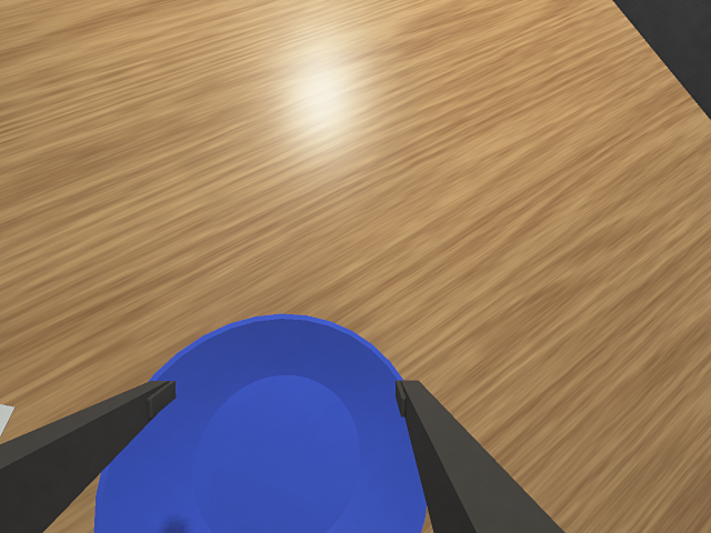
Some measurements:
From the lens, the spot at (560, 337) is about 23cm away.
The depth of the plate at (270, 439) is 18cm.
Seen from the camera, the spot at (219, 522) lies at a depth of 17cm.
The spot at (599, 327) has a depth from the camera of 24cm.
Depth-wise, of the spot at (244, 495) and the spot at (662, 279), the nearer is the spot at (244, 495).
The camera is separated from the spot at (514, 307) by 23cm.
The spot at (244, 495) and the plate at (270, 439) sit about 3cm from each other.
Along the camera's viewing axis, the spot at (204, 426) is 18cm out.
